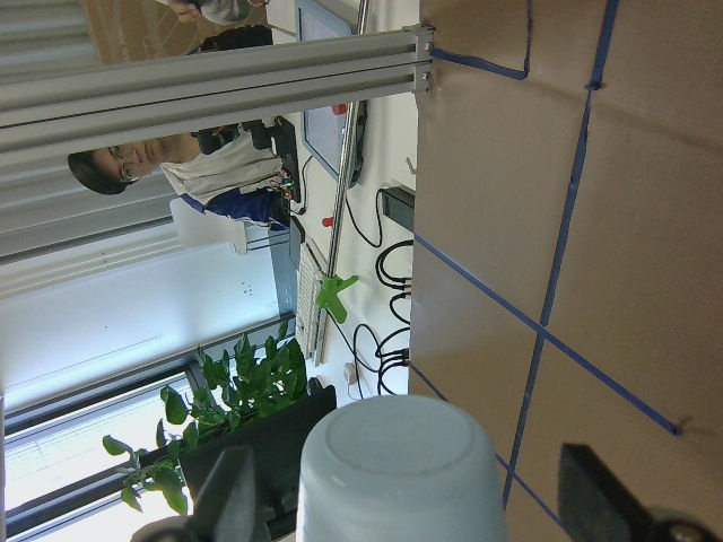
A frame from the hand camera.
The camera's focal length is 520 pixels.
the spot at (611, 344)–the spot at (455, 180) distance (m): 0.247
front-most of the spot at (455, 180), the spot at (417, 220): spot at (455, 180)
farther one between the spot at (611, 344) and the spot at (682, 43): spot at (611, 344)
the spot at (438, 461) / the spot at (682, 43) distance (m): 0.350
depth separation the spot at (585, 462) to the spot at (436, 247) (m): 0.554
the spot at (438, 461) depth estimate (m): 0.137
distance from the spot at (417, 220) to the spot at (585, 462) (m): 0.587
